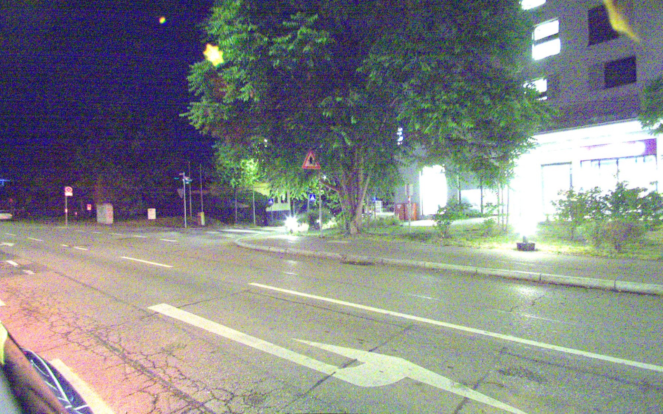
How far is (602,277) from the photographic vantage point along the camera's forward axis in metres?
5.81

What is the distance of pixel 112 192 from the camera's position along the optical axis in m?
29.6

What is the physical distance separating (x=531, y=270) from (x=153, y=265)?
8466 millimetres

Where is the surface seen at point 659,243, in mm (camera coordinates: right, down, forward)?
(8641, 950, 8926)

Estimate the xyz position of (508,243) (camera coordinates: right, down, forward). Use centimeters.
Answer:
(514, 104, 970)

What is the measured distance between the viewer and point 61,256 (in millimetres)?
10679

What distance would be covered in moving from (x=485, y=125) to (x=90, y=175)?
108ft

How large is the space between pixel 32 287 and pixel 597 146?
2191cm

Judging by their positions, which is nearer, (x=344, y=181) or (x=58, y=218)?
(x=344, y=181)

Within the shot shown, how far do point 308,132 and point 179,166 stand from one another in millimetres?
17748

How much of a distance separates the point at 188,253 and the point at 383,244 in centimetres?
615

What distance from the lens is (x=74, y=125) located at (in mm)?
38182

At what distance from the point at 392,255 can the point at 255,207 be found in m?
32.0

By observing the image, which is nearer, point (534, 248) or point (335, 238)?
point (534, 248)

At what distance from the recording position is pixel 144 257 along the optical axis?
1016 centimetres

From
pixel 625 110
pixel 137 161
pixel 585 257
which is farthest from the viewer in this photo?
pixel 137 161

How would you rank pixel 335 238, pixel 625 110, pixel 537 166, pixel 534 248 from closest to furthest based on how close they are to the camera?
pixel 534 248, pixel 335 238, pixel 625 110, pixel 537 166

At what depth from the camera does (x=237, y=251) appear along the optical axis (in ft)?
37.1

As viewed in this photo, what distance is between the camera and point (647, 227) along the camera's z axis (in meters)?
7.60

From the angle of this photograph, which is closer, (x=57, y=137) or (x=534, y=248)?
(x=534, y=248)

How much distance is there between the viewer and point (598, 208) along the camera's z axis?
9.90m

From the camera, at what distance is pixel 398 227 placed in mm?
17392

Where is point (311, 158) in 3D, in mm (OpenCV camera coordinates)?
(-515, -1636, 12252)
